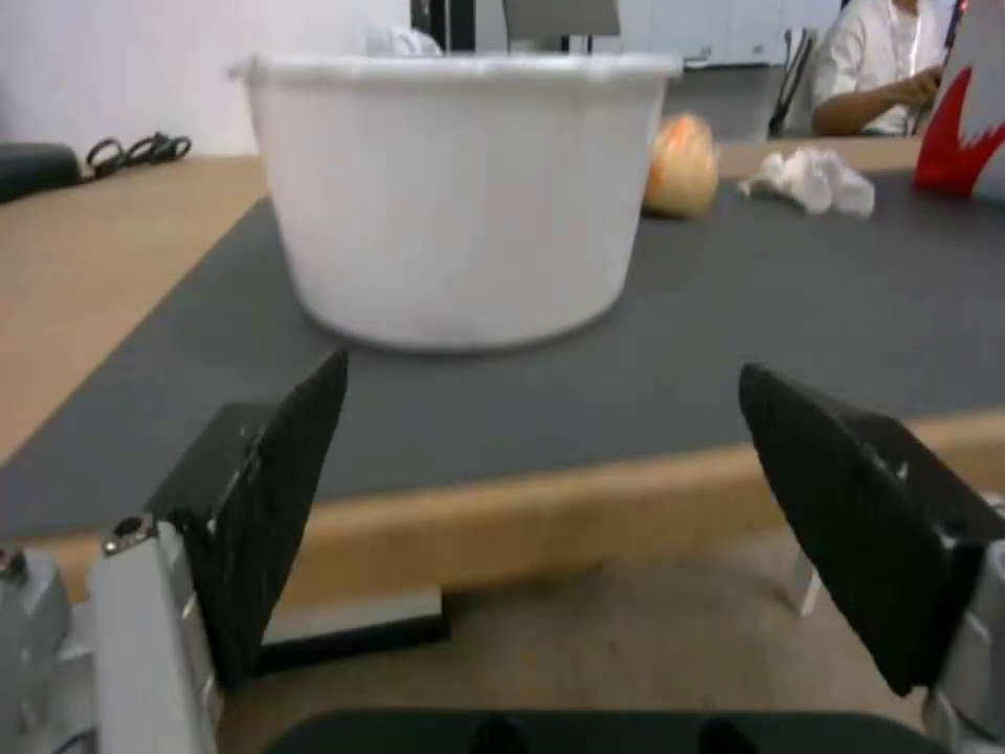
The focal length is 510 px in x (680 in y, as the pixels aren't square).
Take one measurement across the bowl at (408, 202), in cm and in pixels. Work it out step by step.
Physical span ≈ 16.5 cm
Opposite edges: (272, 205), (641, 198)
Span in pixels = √((641 − 272)² + (205 − 198)²) = 369 px
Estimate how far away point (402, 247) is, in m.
0.194
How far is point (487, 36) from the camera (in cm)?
259.8
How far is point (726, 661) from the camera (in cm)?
102.3
